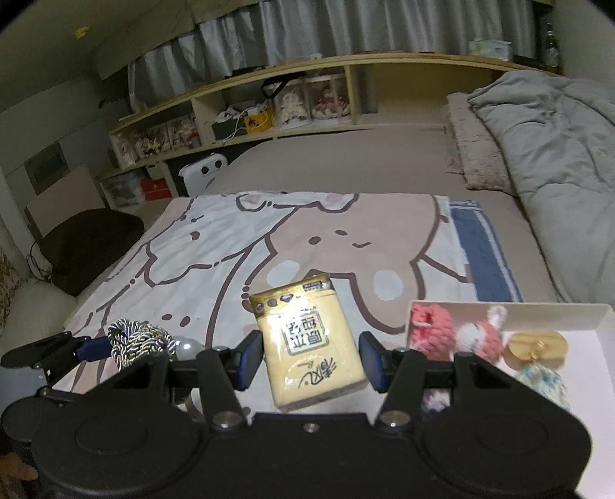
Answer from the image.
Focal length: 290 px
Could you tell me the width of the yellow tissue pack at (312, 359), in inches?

1.7 inches

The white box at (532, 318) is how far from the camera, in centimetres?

28.2 centimetres

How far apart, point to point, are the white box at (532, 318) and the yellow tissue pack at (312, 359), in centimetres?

32.2 centimetres

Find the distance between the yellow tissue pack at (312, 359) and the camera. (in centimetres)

12.8 centimetres

